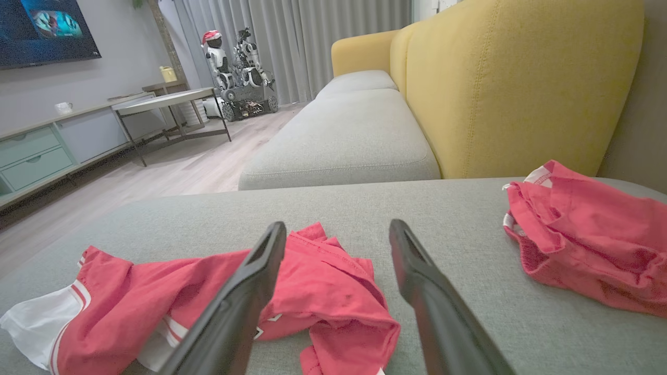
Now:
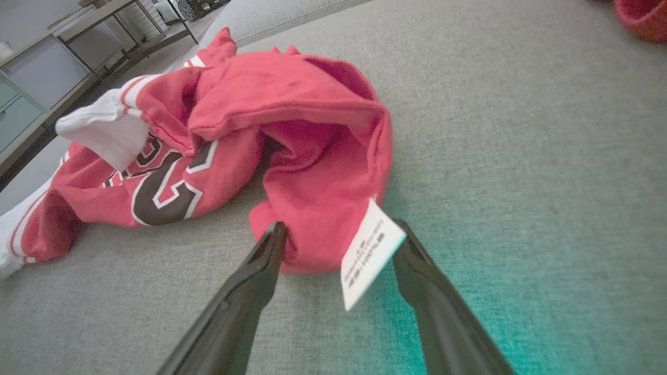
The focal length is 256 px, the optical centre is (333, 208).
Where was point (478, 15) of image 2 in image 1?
[446, 233]
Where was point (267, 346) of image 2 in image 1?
out of view
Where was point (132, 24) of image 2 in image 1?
[179, 112]
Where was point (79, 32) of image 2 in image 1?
[137, 112]
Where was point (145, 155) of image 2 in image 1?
hidden
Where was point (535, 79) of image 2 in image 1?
[472, 294]
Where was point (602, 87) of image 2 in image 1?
[506, 309]
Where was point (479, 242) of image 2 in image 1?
out of view
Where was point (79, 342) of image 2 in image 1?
out of view
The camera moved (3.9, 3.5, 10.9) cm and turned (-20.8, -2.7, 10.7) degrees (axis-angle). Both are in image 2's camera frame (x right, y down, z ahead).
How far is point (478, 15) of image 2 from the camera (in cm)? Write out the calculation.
In image 1: (446, 233)
Lens distortion: too large to triangulate
Depth by eye ≈ 18.5 cm
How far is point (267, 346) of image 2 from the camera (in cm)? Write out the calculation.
In image 1: out of view, so can't triangulate
Depth by eye ≈ 11.0 cm
